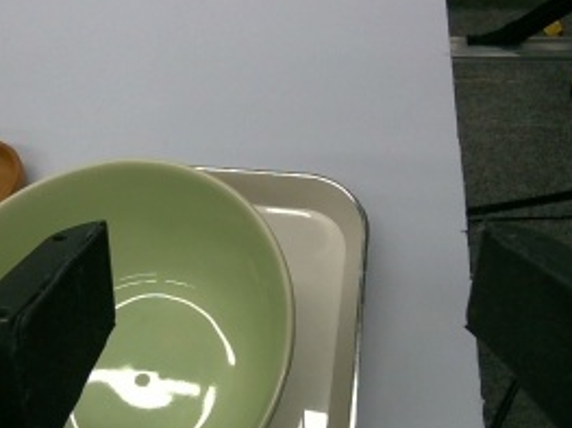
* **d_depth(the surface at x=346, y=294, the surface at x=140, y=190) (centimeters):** 2.7
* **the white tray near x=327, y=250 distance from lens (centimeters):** 21.3
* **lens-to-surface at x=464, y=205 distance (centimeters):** 22.5
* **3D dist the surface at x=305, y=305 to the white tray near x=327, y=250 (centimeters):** 2.8
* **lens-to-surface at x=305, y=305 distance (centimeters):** 19.9
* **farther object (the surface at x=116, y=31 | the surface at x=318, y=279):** surface at x=116, y=31
